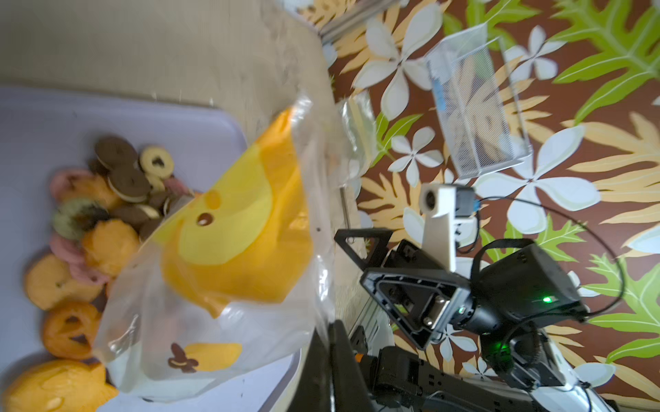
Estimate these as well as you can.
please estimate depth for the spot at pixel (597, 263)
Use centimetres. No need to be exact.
50

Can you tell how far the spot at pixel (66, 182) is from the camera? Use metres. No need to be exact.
0.18

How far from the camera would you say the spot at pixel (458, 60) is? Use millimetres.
557

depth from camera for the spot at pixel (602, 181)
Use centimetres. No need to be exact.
47

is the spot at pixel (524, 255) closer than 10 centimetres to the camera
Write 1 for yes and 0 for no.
0

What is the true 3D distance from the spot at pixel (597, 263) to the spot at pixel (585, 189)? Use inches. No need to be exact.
6

